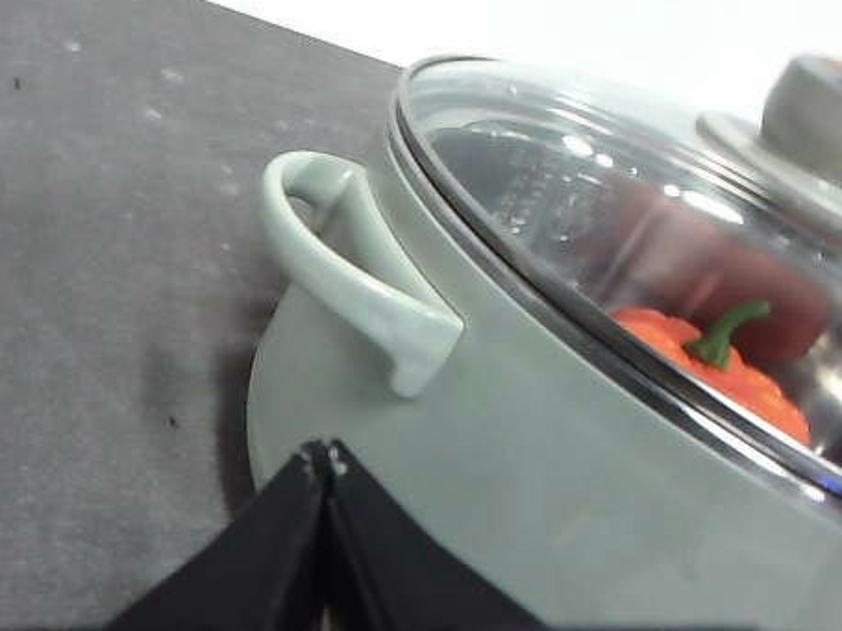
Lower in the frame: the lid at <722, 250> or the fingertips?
The fingertips are lower in the frame.
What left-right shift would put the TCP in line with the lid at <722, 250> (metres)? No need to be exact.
Something like 0.16 metres right.
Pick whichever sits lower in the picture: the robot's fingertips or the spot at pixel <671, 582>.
In the picture, the spot at pixel <671, 582> appears lower than the robot's fingertips.
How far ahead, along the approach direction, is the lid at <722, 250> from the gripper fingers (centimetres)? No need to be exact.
About 20 centimetres, forward only.
